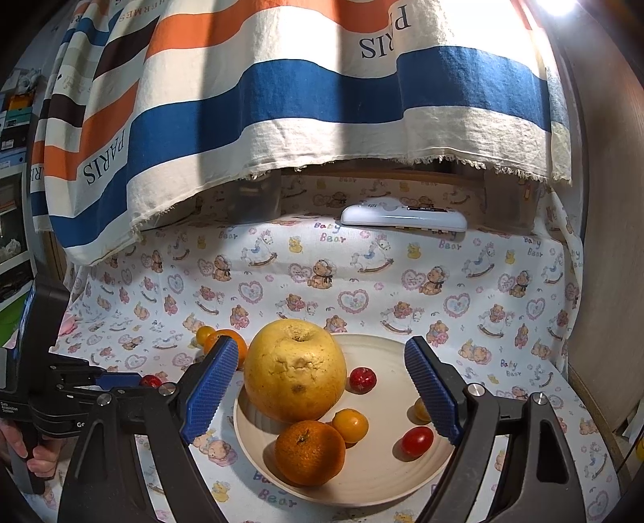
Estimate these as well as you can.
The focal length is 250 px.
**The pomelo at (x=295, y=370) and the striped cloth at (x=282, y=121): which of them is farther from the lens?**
the striped cloth

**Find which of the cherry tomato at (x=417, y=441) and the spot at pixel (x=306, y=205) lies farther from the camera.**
the spot at pixel (x=306, y=205)

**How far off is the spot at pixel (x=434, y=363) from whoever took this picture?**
around 8.7 cm

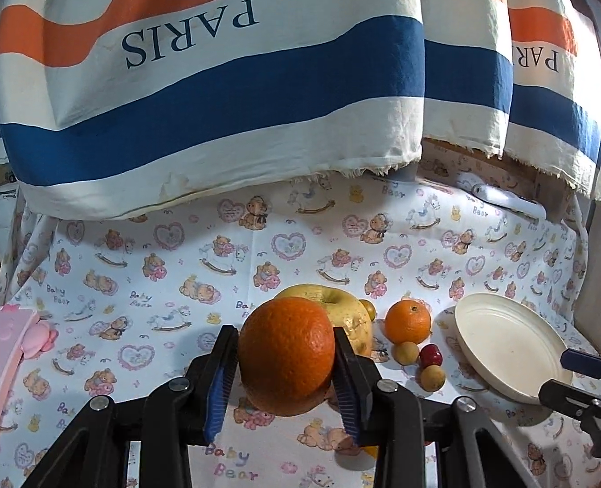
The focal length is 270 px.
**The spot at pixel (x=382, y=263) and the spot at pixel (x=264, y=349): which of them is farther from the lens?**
the spot at pixel (x=382, y=263)

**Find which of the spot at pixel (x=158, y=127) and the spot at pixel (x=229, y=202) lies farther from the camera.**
the spot at pixel (x=229, y=202)

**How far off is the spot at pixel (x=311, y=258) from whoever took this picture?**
around 30.3 cm

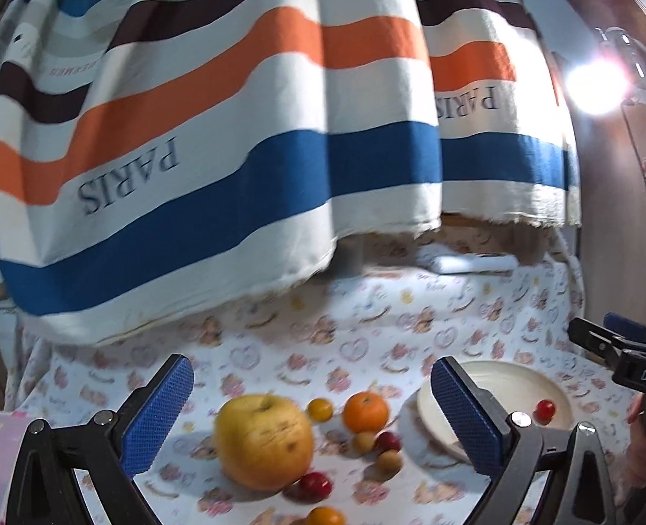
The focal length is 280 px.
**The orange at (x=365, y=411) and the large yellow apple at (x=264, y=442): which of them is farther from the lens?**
the orange

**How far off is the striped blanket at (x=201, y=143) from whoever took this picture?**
around 23.1 cm

